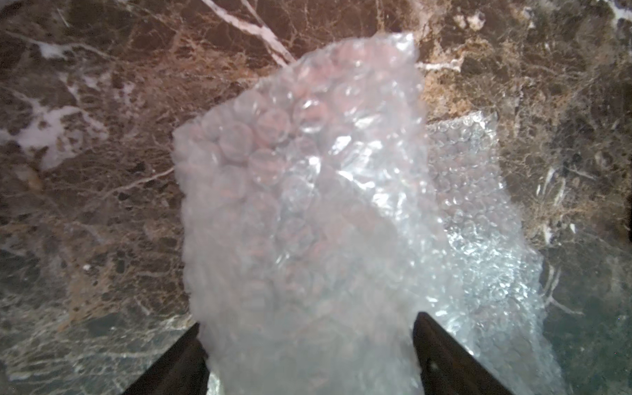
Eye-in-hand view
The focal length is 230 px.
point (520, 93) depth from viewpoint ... 0.18 metres
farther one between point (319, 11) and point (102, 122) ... point (319, 11)
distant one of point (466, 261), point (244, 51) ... point (466, 261)
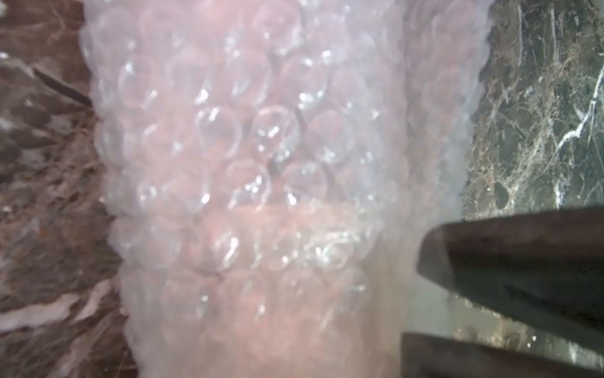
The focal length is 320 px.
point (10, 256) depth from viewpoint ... 0.08 metres
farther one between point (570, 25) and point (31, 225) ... point (570, 25)
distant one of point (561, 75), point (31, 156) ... point (561, 75)
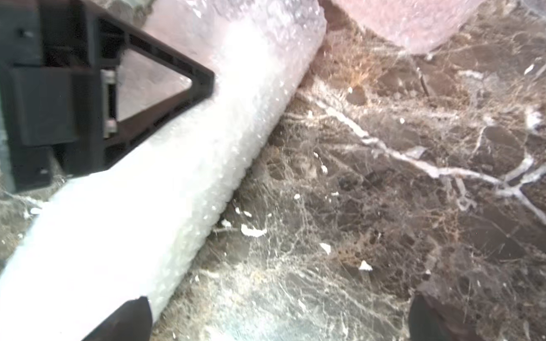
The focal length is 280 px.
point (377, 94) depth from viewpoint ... 0.22 metres
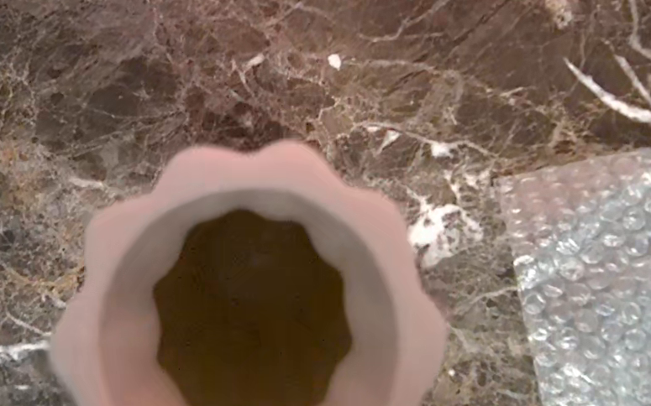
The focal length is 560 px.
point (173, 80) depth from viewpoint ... 0.26 metres
